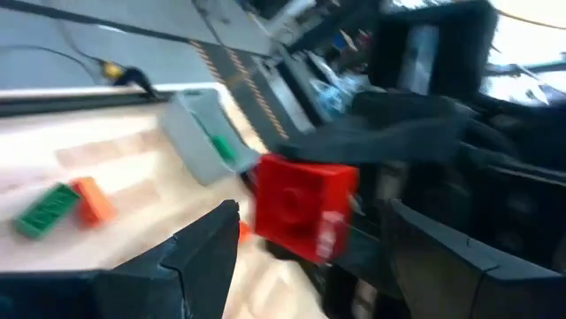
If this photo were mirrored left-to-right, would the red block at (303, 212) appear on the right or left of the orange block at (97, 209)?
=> Left
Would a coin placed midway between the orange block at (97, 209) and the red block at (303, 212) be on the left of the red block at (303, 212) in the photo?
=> Yes
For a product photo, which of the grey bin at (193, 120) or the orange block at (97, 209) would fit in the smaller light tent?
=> The orange block
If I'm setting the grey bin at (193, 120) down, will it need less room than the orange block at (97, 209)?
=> No
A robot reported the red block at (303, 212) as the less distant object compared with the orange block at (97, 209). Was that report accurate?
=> Yes
